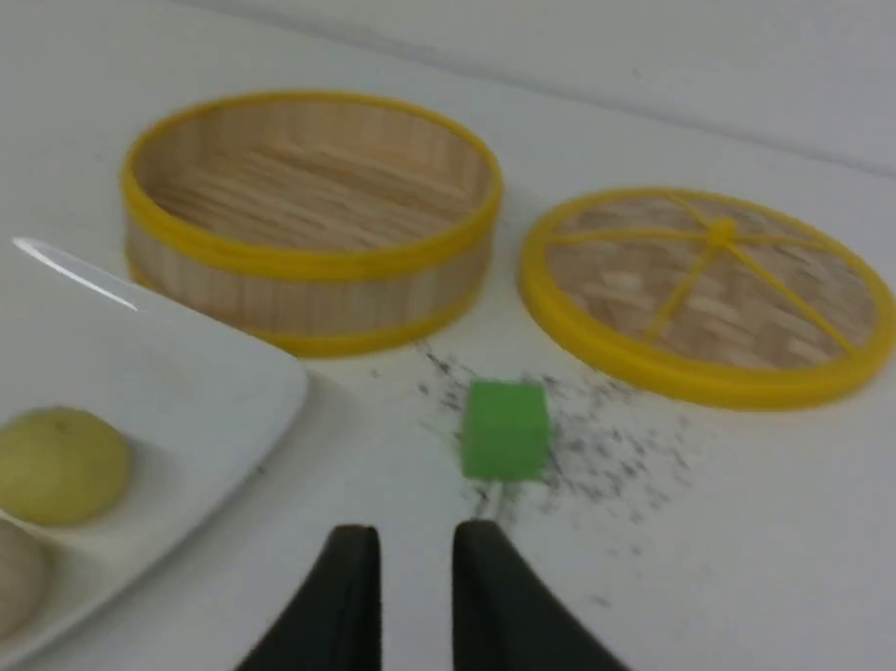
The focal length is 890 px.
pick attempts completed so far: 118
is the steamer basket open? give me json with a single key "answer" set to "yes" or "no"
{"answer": "yes"}
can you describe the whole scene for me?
a gripper with two dark fingers is over a white table, with a small green block just ahead of it. behind the block are a round bamboo steamer with yellow trim and its woven lid, set down beside it. on the left is a white dish holding a couple of roundish items, and there are dark smudges on the table around the block.
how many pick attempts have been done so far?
118 pick attempts
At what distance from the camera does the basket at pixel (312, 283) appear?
~44.6 cm
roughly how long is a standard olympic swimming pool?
50 metres
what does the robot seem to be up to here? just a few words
probably picking up the green block
